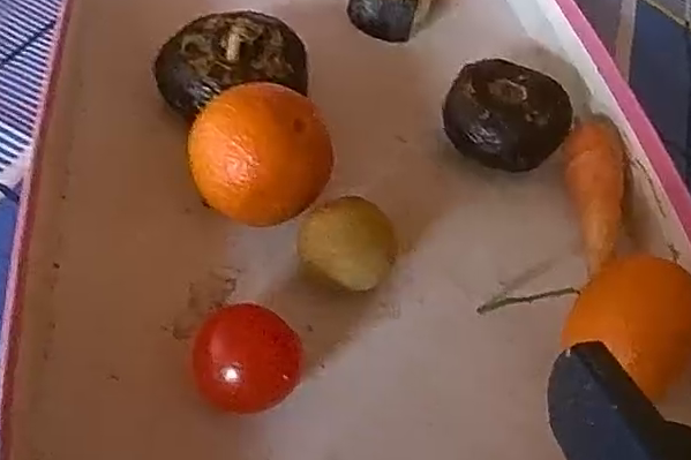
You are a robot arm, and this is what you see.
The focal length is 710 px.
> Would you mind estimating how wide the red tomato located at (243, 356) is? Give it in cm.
2.4 cm
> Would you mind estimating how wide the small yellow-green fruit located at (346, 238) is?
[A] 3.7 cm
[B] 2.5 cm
[B] 2.5 cm
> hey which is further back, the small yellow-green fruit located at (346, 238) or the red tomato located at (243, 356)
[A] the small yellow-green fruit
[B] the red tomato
[A] the small yellow-green fruit
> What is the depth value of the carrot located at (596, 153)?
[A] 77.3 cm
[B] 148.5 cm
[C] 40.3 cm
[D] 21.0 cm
[D] 21.0 cm
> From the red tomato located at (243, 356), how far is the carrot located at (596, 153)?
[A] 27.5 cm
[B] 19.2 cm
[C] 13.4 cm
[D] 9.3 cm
[C] 13.4 cm
